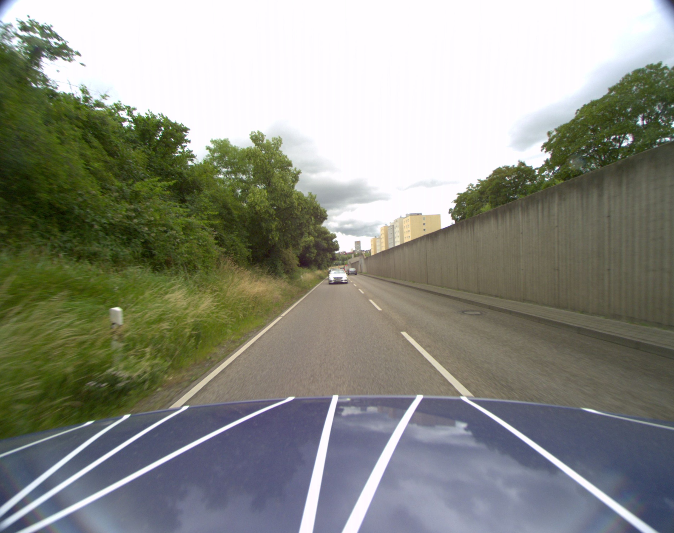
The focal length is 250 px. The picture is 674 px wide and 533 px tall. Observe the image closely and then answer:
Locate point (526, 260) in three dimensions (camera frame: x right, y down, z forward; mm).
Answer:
(5842, -174, 7746)

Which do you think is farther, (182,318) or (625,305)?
(625,305)

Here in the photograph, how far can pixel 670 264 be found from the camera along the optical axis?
4419 mm

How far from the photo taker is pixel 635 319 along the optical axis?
4.95 metres

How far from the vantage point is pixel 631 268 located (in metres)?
4.99

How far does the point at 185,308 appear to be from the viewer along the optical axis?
5084 mm

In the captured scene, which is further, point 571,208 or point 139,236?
point 139,236

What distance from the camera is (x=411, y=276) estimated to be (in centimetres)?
2010

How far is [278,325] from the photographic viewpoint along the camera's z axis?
759cm

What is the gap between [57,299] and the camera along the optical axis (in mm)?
3957

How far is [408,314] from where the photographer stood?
8488mm

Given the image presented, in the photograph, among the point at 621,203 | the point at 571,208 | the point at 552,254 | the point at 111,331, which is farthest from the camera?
the point at 552,254

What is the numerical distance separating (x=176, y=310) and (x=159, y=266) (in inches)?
133

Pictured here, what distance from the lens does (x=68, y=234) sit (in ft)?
18.2

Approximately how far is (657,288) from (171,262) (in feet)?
37.0

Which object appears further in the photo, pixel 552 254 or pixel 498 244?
pixel 498 244

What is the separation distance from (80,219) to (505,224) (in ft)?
39.4

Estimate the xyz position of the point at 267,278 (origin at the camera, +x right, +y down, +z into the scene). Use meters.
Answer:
(-3.98, 0.69, 14.25)

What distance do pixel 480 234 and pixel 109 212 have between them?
40.1 ft

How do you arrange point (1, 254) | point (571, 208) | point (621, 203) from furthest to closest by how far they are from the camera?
point (571, 208) > point (621, 203) > point (1, 254)

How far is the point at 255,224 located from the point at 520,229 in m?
14.2

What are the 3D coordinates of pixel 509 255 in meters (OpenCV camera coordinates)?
(5.85, -0.36, 8.49)

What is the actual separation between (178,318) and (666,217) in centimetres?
899
